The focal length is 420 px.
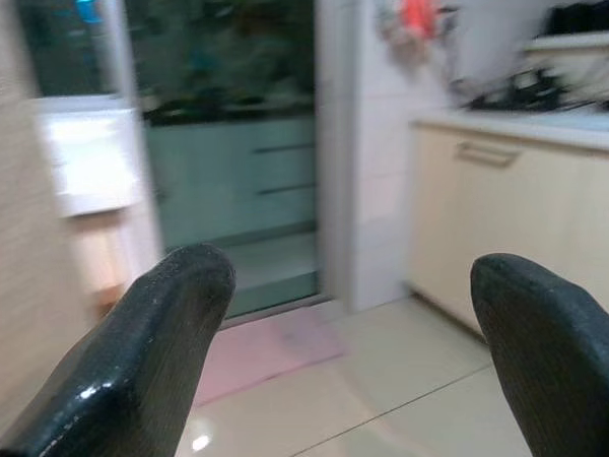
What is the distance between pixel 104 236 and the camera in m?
0.61

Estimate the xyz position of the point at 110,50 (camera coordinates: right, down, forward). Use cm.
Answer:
(-47.5, -43.6, 101.0)

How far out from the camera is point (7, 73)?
0.29 metres

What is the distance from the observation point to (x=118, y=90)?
1032mm

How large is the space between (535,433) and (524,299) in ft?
0.08

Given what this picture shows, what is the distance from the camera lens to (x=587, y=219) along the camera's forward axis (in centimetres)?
94.6

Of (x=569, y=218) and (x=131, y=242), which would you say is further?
(x=569, y=218)

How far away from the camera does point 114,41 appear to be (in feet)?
3.30

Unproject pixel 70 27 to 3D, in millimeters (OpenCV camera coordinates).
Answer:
(-557, -477, 985)

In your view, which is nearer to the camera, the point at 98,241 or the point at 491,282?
the point at 491,282

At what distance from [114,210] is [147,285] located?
1.914 ft

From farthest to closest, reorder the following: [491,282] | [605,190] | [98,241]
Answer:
[605,190]
[98,241]
[491,282]

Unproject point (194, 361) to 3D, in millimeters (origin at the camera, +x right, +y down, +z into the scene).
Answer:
(-23, 27, 85)

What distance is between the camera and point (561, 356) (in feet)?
0.22

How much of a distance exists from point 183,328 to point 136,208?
589 mm

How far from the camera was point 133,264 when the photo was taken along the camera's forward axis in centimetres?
64.5

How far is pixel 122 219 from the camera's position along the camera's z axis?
0.61 meters

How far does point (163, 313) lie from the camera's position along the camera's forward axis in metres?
0.07

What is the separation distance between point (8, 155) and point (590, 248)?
43.57 inches

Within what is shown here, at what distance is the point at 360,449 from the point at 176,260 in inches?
41.85

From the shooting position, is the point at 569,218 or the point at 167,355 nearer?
the point at 167,355

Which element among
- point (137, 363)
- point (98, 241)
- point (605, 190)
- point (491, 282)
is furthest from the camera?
point (605, 190)
